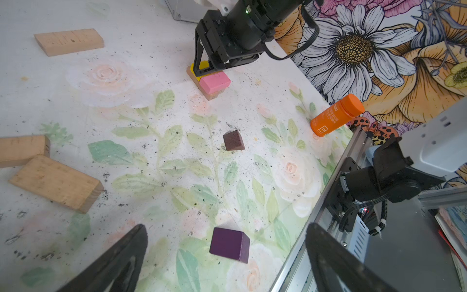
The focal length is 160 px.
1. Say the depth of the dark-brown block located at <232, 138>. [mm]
296
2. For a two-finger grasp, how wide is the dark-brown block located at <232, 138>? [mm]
32
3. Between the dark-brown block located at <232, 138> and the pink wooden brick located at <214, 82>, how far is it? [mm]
107
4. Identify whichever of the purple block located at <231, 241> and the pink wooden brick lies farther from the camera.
pink wooden brick
